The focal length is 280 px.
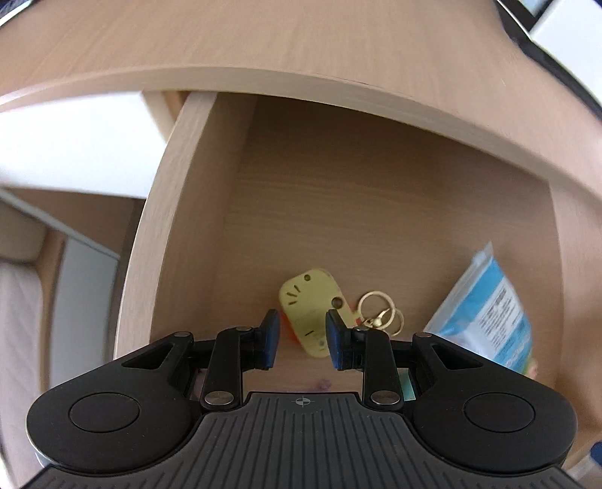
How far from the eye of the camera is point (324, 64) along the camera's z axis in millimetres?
104

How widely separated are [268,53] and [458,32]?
0.437 ft

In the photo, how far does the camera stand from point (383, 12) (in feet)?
0.39

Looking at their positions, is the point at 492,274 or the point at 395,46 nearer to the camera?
the point at 395,46

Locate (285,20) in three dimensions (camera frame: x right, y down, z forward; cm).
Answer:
(-0.8, -11.3, 10.9)

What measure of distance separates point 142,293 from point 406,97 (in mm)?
134

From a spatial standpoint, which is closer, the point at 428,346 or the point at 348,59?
the point at 428,346

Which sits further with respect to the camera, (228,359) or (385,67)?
(385,67)

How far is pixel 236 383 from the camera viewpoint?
68 mm

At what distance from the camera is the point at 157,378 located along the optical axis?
2.50 inches

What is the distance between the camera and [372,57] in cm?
10.8

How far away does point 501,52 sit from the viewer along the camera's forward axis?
0.426ft

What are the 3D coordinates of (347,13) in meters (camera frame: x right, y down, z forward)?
(0.025, -0.128, 0.116)

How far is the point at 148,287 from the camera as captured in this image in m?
0.10

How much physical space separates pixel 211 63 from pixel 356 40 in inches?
2.73

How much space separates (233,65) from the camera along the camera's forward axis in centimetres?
9.9

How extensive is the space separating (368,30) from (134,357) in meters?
0.17

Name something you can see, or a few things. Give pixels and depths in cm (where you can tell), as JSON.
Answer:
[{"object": "open drawer", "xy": [165, 210], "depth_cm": 10.4}, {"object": "yellow charm", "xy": [310, 305]}]
